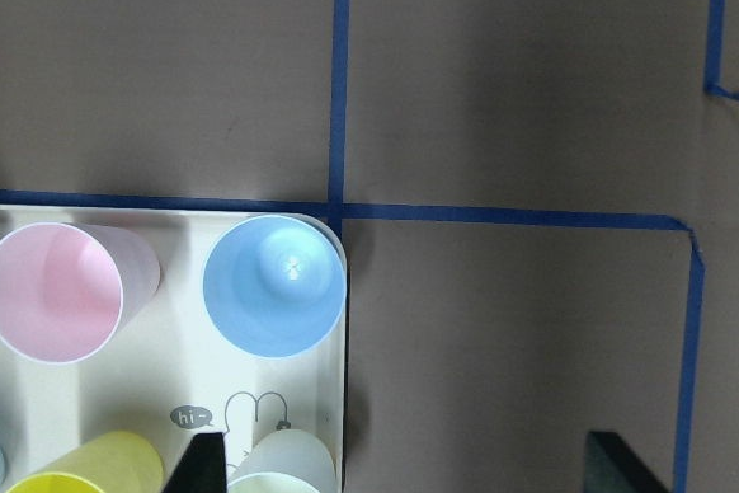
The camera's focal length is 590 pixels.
**To line the tool tip up with the white cup at pixel (x=283, y=491), do you move up or down in the image?**
down

**quick check: the white cup at pixel (x=283, y=491) left or right of the tool tip**
left

**How far should I advance the hand so its fingertips are level with the white cup at pixel (x=283, y=491)? (in cm)**
22.5

